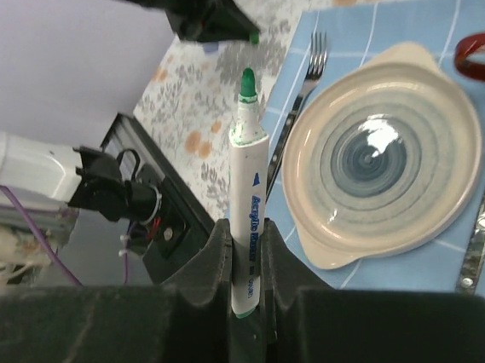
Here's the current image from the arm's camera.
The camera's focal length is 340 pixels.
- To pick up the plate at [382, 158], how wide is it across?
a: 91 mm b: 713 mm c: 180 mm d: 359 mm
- c: 180 mm
